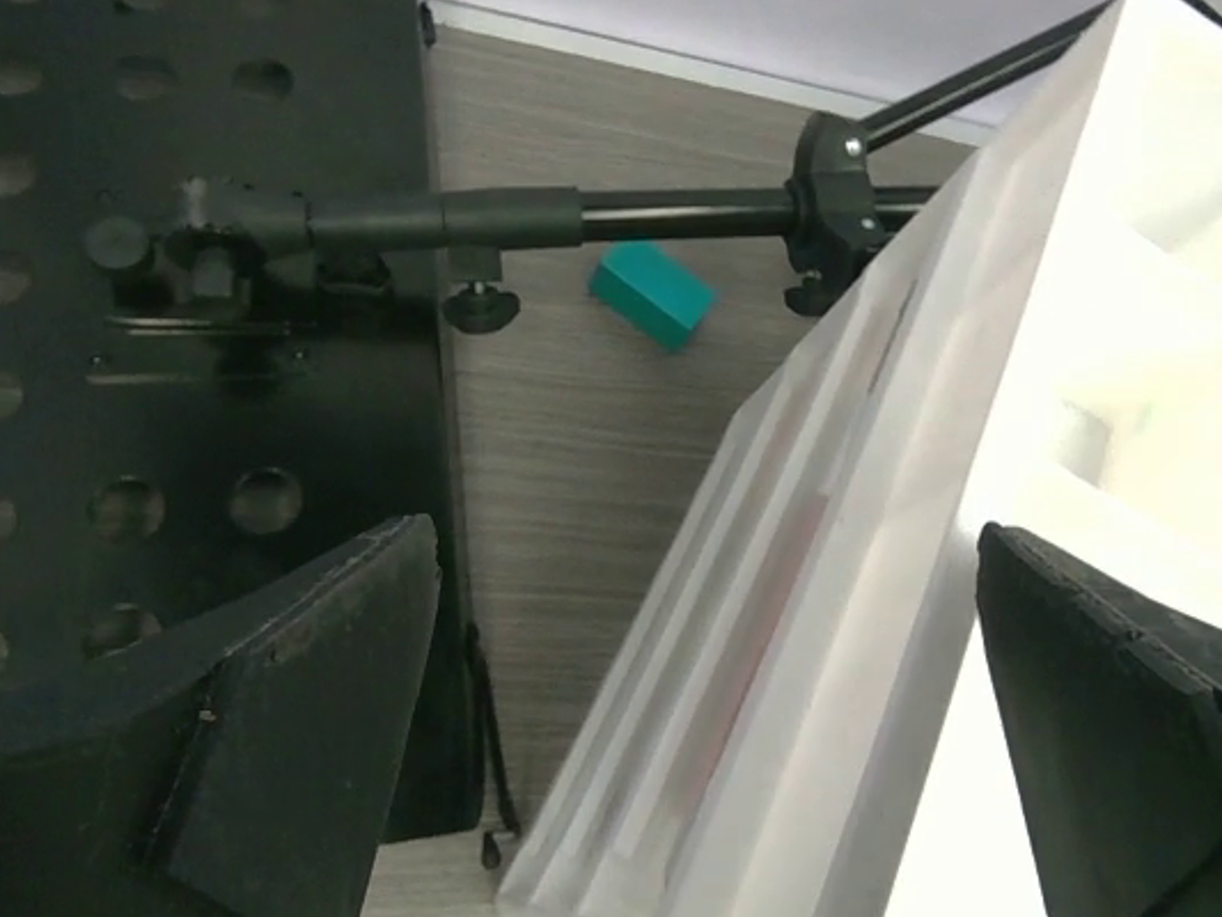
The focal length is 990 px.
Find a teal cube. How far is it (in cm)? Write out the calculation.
Position in the image: (649, 290)
Endpoints: (606, 257), (699, 325)
Apparent size = sqrt((699 - 606)^2 + (325 - 257)^2) = 115 px
Actual size: about 5.0 cm
Depth = focal length * actual size / apparent size = 990 * 5.0 / 115 = 43.0 cm
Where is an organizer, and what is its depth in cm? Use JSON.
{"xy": [1154, 363], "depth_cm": 22.9}
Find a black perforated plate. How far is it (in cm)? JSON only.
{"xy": [53, 466], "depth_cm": 32.6}
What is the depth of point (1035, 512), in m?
0.175
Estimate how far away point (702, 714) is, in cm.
24.1
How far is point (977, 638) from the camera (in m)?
0.150
